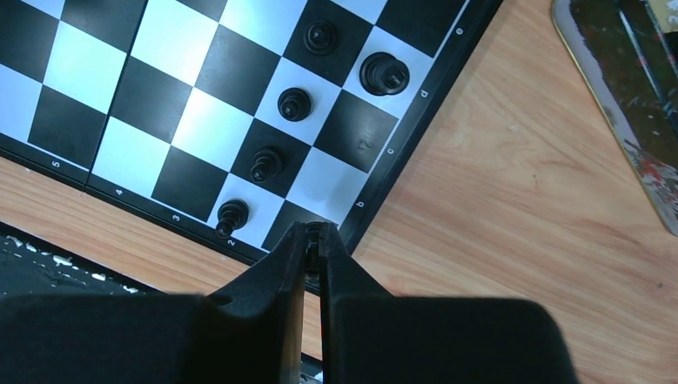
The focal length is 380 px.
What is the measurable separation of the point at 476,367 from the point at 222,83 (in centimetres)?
17.1

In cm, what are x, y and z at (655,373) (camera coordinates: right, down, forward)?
(21.7, 12.4, 26.3)

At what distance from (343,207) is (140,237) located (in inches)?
4.79

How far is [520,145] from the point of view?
20.7 cm

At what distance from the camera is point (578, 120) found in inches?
8.01

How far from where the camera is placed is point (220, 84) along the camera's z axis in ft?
0.571

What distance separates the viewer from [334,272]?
9.3 centimetres

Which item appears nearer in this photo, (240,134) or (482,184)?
(240,134)

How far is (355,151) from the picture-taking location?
18.7 centimetres

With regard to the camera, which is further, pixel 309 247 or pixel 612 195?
pixel 612 195

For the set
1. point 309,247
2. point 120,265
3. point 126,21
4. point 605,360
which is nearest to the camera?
point 309,247

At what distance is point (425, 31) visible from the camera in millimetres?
170

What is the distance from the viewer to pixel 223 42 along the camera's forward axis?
0.552ft

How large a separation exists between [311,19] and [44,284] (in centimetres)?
22.3

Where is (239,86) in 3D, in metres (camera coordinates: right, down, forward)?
(-0.047, -0.050, 0.175)

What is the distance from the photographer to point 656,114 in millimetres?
165

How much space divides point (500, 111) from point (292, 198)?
4.72 inches

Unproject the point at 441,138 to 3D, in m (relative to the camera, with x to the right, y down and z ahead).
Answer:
(0.056, -0.029, 0.204)

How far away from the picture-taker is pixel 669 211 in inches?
8.29

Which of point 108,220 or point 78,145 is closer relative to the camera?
point 78,145

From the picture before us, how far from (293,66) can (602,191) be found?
188mm

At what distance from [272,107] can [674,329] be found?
0.959 feet

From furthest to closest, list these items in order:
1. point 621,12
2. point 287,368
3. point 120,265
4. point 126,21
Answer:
point 120,265 → point 126,21 → point 621,12 → point 287,368
